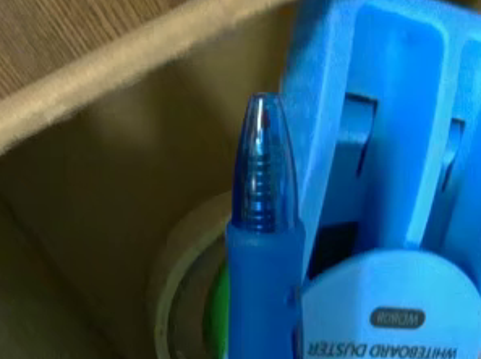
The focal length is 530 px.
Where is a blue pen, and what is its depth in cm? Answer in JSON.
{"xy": [264, 228], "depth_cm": 7.1}
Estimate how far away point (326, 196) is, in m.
0.105
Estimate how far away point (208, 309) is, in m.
0.163
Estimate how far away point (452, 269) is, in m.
0.108
